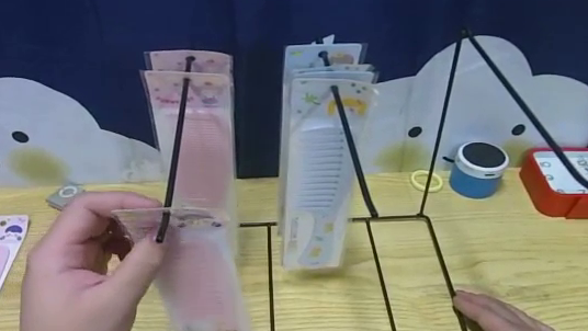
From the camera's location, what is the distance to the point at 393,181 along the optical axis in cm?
69.9

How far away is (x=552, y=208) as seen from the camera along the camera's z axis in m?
0.639

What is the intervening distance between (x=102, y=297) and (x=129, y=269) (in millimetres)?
21

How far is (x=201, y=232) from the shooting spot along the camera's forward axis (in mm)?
321

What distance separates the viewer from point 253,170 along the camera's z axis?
2.246ft

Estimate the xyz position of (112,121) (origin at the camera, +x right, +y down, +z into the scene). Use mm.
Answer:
(-214, -58, 618)

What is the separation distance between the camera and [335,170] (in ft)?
1.438

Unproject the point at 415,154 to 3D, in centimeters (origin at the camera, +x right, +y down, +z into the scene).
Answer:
(15.6, -1.6, 67.8)

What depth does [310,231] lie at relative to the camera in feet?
1.637

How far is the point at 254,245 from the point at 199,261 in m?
0.262

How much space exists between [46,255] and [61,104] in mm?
364

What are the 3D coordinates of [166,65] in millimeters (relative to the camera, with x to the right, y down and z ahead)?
(-99, -86, 409)

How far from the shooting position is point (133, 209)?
297 mm

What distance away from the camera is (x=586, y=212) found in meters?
0.628

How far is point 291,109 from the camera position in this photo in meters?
0.392
